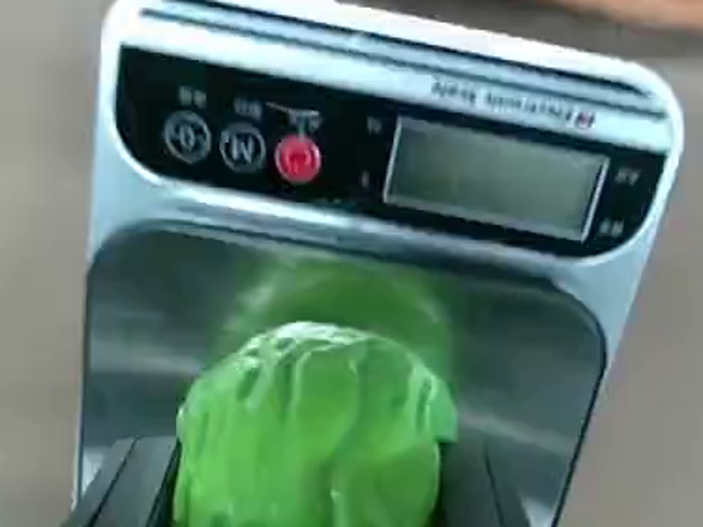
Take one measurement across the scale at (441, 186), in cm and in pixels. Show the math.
Actual size ≈ 14.7 cm
Opposite edges: (91, 228), (638, 281)
Size in the image = √((638 − 91)² + (281 − 228)²) = 550 px
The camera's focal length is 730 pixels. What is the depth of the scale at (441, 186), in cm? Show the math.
Distance = focal length × actual size / size in the image = 730 × 14.7 / 550 = 19.5 cm
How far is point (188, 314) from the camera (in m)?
0.196
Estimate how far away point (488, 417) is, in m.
0.200
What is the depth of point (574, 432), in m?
0.201
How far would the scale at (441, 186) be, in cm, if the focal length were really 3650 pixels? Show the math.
Distance = focal length × actual size / size in the image = 3650 × 14.7 / 550 = 97.6 cm
